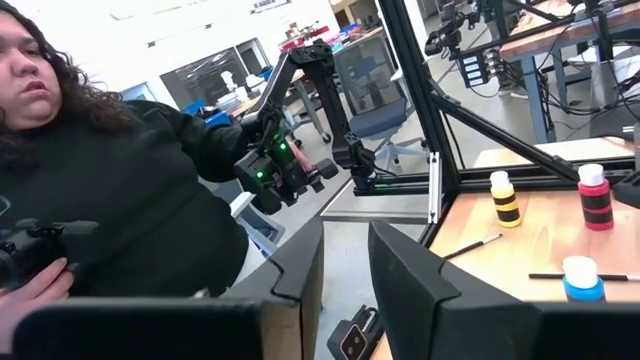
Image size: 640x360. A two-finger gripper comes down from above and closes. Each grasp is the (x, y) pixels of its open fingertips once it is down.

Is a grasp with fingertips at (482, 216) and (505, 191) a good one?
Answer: No

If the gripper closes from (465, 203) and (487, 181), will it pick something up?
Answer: No

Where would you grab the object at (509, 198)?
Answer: [[485, 194], [520, 187]]

